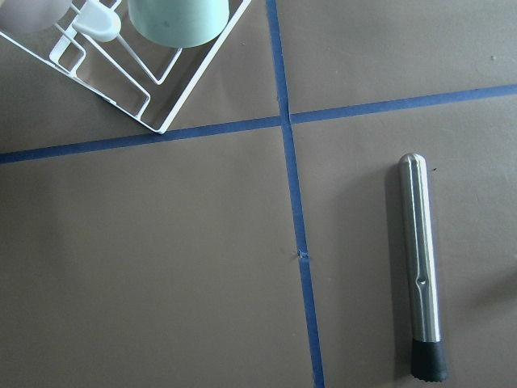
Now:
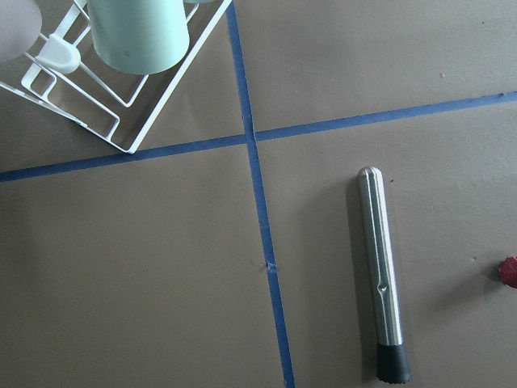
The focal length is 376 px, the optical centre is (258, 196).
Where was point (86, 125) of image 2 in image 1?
[115, 103]
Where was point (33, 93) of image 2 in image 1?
[61, 67]
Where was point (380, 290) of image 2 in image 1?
[419, 284]
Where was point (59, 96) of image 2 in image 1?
[87, 72]
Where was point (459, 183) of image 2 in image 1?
[506, 174]
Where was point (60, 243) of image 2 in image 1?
[87, 224]
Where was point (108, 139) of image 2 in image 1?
[138, 118]
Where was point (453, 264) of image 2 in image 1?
[496, 260]
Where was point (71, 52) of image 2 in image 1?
[111, 17]
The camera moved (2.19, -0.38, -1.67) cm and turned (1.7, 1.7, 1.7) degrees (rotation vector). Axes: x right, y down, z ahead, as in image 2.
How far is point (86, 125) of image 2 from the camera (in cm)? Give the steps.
Same point in image 1: (115, 103)
Lens distortion: small
Without the rotation = (115, 103) rotated by (-1.7, -1.7, -1.7) degrees = (101, 118)
Shift in x = 101 - 86 = 15 px
Pixels from centre = 101 - 258 = -157 px
Depth = (focal length × move right - pixels from centre × move ahead) / shift = (376 × 2.19 - (-157) × (-1.67)) / 15 = (823.44 - 262.19) / 15 = 561.25 / 15 = 37.4 cm
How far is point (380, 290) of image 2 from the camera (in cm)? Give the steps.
Same point in image 1: (419, 284)
Lens distortion: small
Without the rotation = (419, 284) rotated by (-1.7, -1.7, -1.7) degrees = (410, 290)
Shift in x = 410 - 380 = 30 px
Pixels from centre = 410 - 258 = 152 px
Depth = (focal length × move right - pixels from centre × move ahead) / shift = (376 × 2.19 - 152 × (-1.67)) / 30 = (823.44 - (-253.84)) / 30 = 1077.28 / 30 = 35.9 cm
